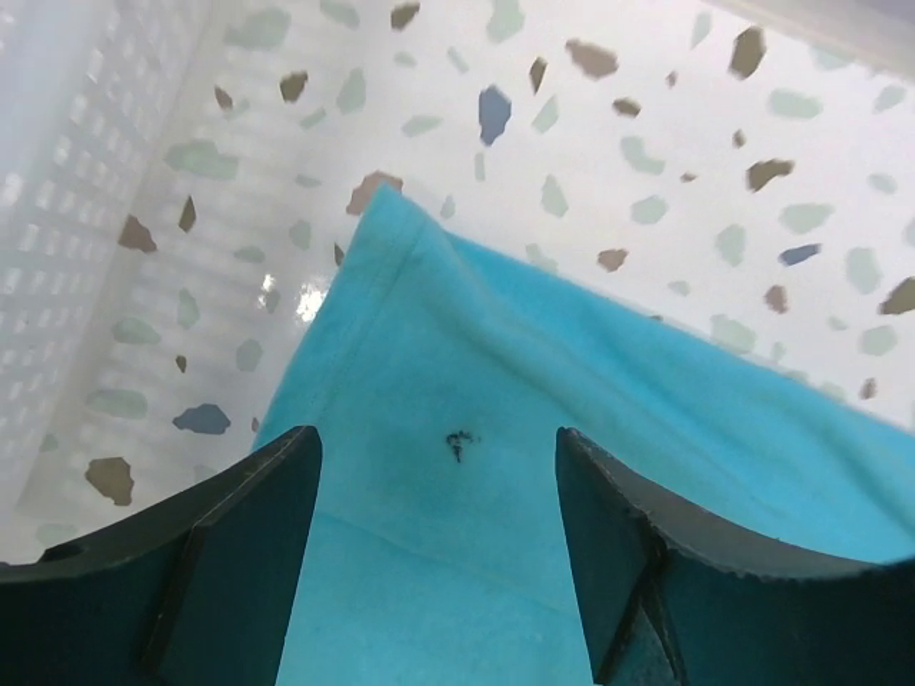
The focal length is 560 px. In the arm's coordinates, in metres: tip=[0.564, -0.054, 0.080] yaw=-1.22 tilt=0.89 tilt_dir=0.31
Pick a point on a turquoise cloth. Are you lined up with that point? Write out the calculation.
Turquoise cloth: at (436, 582)
Where the gripper would land if lowered straight down: (434, 421)
Error right in the image ≈ 0.002 m
Error up in the image ≈ -0.059 m
Image right, in the arm's axes = (cos(yaw), sin(yaw)) = (cos(-1.22), sin(-1.22)) = (0.344, -0.939)
Image up, in the arm's axes = (-sin(yaw), cos(yaw)) = (0.939, 0.344)
Move = error right × image right + error up × image up = 0.002 × (0.344, -0.939) + (-0.059) × (0.939, 0.344) = (-0.055, -0.022) m
Target = tip + move = (0.564, -0.054) + (-0.055, -0.022) = (0.509, -0.076) m
Length of the move = √((-0.055)² + (-0.022)²) = 0.059 m
Lined up (within 0.02 m)? 0.059 ≥ 0.02, so no
